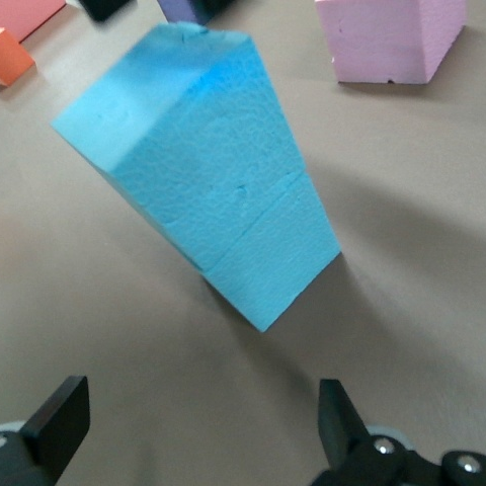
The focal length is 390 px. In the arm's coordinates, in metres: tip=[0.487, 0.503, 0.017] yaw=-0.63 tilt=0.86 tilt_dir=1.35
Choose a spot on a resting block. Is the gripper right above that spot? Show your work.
Resting block: pixel (383, 41)
Going straight down, the gripper lands at: (236, 404)
Gap right in the image ≈ 0.120 m
Gap up in the image ≈ 0.194 m
Image right, in the arm's axes = (cos(yaw), sin(yaw)) = (cos(-0.63), sin(-0.63)) = (0.808, -0.589)
Image up, in the arm's axes = (-sin(yaw), cos(yaw)) = (0.589, 0.808)
Move = gap right × image right + gap up × image up = 0.120 × (0.808, -0.589) + 0.194 × (0.589, 0.808) = (0.211, 0.086) m
New position = tip + move = (0.487, 0.503) + (0.211, 0.086) = (0.698, 0.589) m
Length of the move = √(0.211² + 0.086²) = 0.228 m
Lined up (within 0.02 m)? 0.228 ≥ 0.02, so no
